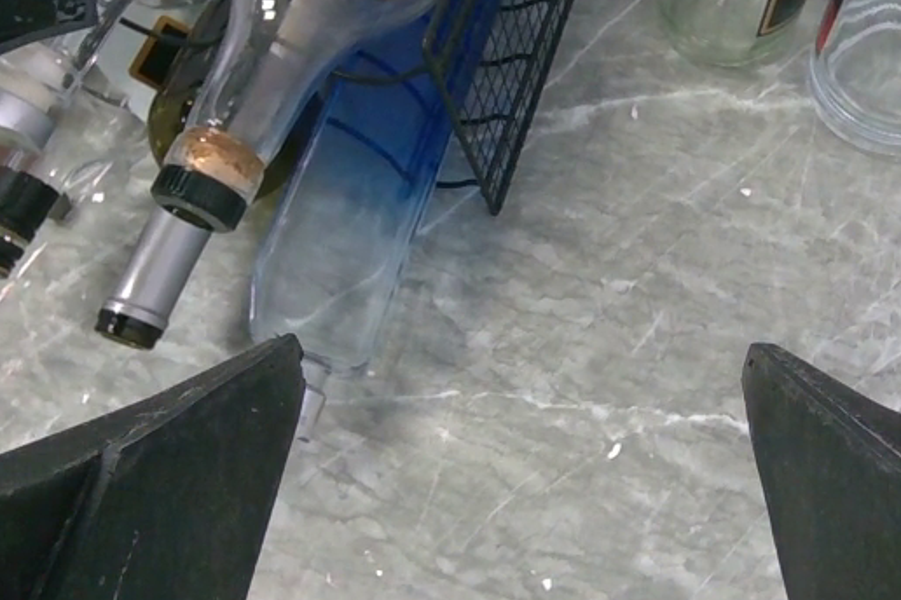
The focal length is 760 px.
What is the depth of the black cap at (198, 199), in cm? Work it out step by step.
True size ≈ 2.9 cm
Endpoints: (156, 178), (240, 220)
Apparent size = √((240 − 156)² + (220 − 178)²) = 94 px
Depth = focal length × true size ÷ apparent size = 760 × 2.9 ÷ 94 = 23.4 cm
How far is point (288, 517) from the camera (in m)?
0.367
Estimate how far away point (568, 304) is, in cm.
39.2
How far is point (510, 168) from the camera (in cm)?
41.9
